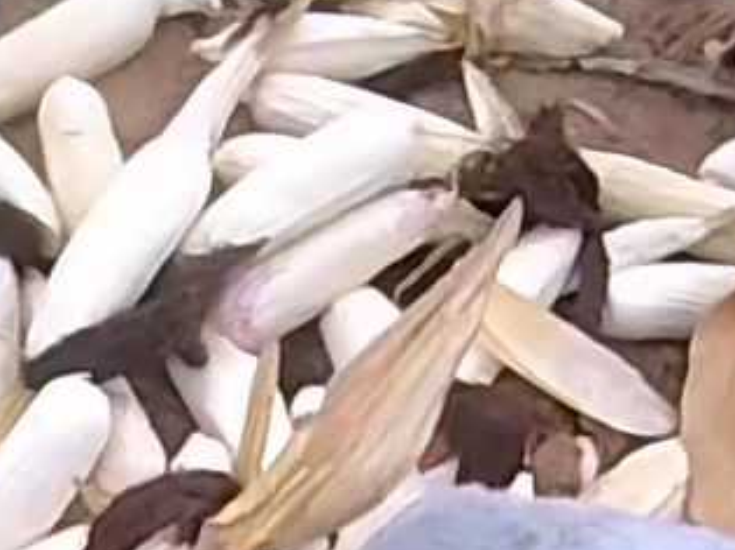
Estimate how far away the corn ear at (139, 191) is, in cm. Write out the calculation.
Opposite edges: (271, 27), (27, 355)
Real size ~ 28.3 cm
Apparent size = sqrt((271 - 27)**2 + (355 - 27)**2) = 409 px
Focal length ~ 1420 px
Distance = focal length * real size / apparent size = 1420 * 28.3 / 409 = 98.3 cm
